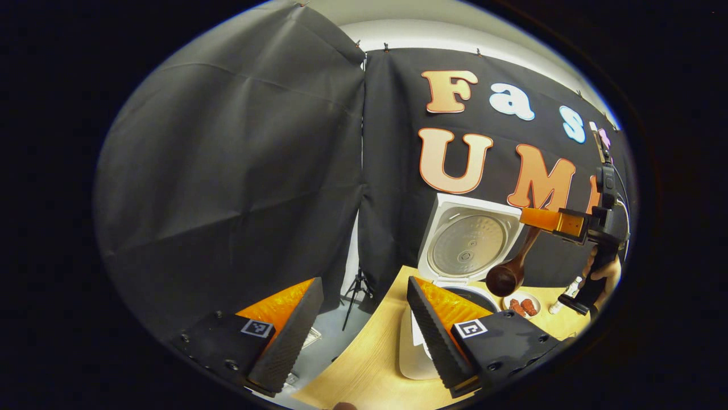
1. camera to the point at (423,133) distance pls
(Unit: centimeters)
75.4 centimeters
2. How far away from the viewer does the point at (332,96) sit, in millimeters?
613 millimeters
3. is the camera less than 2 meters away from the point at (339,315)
yes
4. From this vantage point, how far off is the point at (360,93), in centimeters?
79.8 centimeters
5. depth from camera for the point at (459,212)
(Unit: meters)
0.327 meters
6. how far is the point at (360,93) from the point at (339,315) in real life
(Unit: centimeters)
162.5 centimeters
